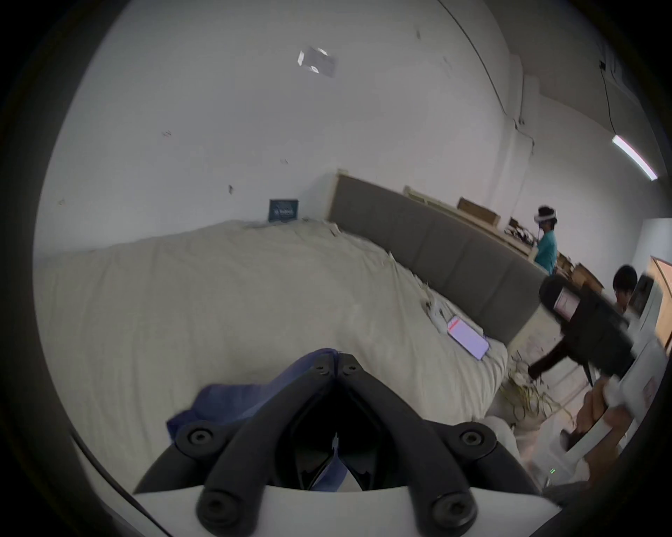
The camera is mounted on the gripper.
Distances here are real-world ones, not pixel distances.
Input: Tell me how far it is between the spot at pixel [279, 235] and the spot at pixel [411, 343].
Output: around 69.3 centimeters
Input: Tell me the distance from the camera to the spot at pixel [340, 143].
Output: around 107.8 centimeters
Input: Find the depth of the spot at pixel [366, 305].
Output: around 57.6 centimeters
